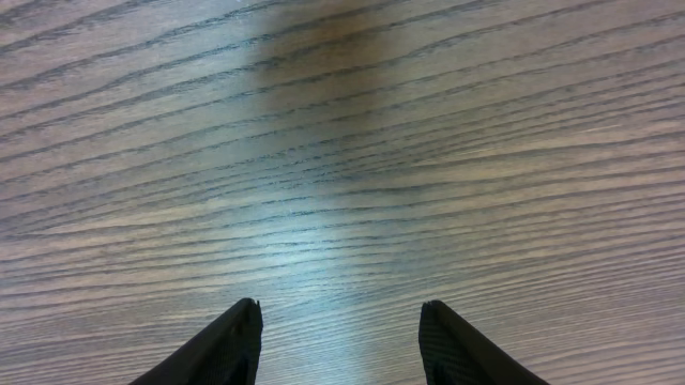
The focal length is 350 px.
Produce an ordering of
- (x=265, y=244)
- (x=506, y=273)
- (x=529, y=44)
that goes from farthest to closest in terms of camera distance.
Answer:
(x=506, y=273)
(x=265, y=244)
(x=529, y=44)

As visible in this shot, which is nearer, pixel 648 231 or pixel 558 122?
pixel 558 122

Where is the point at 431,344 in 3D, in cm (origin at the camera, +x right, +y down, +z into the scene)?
(2.3, 3.8, 8.5)

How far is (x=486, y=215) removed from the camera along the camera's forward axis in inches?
6.83

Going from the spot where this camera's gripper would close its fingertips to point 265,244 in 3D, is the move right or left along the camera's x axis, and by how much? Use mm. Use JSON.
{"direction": "left", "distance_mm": 36}

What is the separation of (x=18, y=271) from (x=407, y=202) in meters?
0.20

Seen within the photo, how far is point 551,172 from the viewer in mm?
164

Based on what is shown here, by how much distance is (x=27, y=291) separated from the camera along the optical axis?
0.582 feet

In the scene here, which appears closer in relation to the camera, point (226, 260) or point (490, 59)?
point (490, 59)

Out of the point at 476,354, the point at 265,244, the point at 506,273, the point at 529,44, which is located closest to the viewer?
the point at 476,354

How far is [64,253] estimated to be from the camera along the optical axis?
168mm

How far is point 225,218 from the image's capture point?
0.538ft

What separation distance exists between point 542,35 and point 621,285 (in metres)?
0.17

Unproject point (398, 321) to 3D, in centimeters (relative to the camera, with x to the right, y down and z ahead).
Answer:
(3.6, 7.9, 20.9)

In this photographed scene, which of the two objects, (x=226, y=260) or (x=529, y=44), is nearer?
(x=529, y=44)

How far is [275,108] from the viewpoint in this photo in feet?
0.46

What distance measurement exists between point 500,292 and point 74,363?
0.26 metres

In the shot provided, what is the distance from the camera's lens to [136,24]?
0.12 meters

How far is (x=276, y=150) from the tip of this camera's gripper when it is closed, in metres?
0.08

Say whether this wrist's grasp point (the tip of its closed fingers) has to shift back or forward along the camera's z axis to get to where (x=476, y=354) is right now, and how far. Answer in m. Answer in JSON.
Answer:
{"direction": "back", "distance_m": 0.032}

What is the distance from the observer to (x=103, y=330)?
196 millimetres

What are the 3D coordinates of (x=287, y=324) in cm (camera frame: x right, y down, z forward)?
(-3.0, 7.8, 20.3)

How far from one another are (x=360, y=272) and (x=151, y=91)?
0.423ft

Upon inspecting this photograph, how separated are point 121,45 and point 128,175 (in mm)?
54

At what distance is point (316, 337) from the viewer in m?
0.21

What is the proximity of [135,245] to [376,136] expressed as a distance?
0.13 m

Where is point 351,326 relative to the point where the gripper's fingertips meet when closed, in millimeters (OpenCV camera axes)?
(8, 47, 113)
